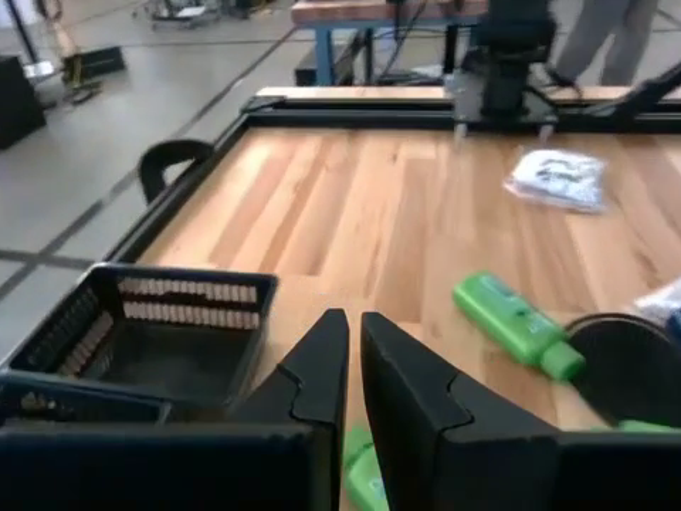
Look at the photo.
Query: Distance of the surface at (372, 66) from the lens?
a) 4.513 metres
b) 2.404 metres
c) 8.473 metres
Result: b
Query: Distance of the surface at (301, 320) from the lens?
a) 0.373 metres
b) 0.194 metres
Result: a
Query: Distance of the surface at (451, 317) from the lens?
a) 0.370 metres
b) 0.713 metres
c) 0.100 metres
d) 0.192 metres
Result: a
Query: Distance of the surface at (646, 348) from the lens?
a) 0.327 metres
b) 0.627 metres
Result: a
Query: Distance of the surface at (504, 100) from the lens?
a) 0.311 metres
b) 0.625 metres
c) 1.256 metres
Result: b
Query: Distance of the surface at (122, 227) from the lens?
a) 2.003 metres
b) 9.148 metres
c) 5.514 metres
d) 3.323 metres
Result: a
